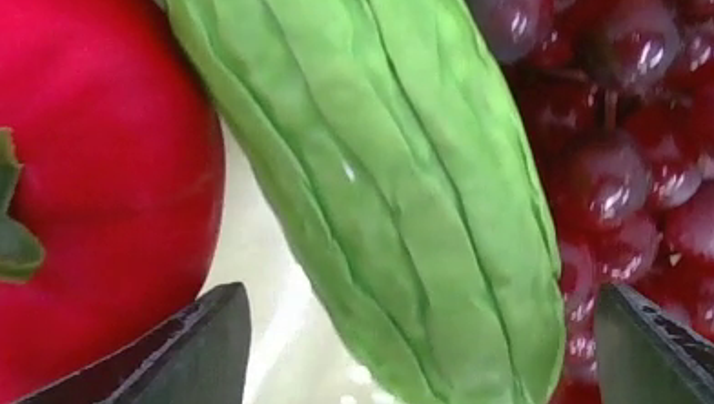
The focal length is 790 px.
### Which of point column 567, row 171 and point column 647, row 392 is at the front, depth-wise? Tell me briefly.
Point column 647, row 392.

### Let me know the depth of point column 603, row 328. Tell me briefly.
The camera is 13.6 cm from point column 603, row 328.

### What's the distance to point column 334, row 193 from the camera position? Tell me briefly.
About 11.7 cm from the camera.

### Distance from point column 603, row 328 to point column 520, row 324? Tell me briefly.
Estimated: 1.9 cm.

